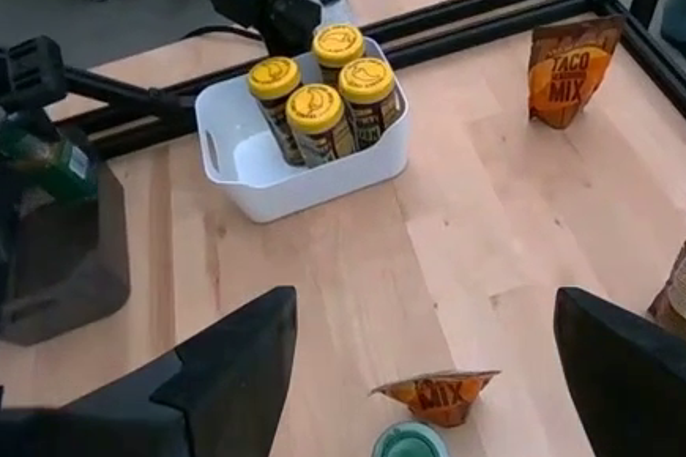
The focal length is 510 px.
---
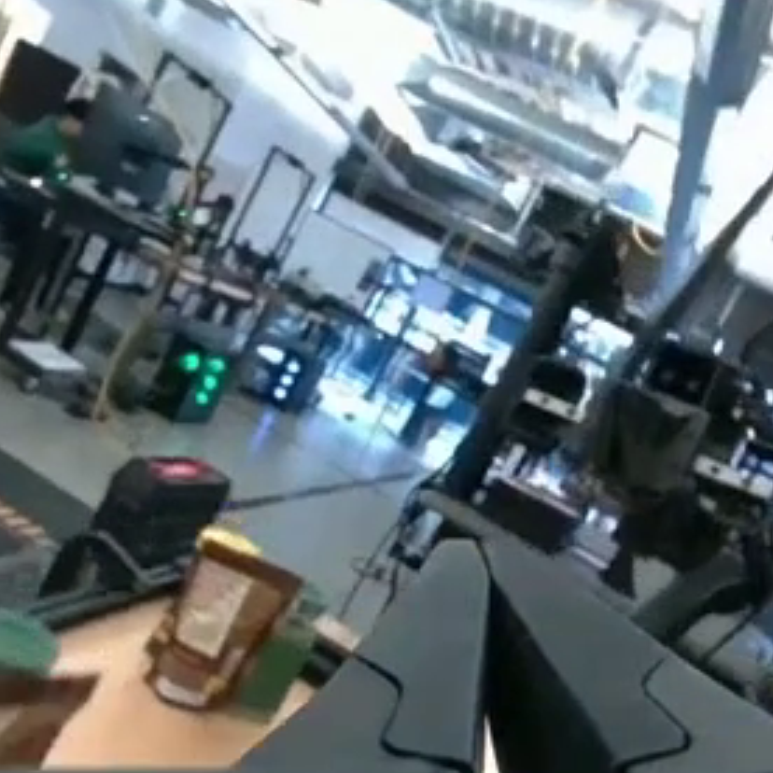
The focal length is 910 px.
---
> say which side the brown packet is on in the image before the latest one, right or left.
right
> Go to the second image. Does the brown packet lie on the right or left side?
left
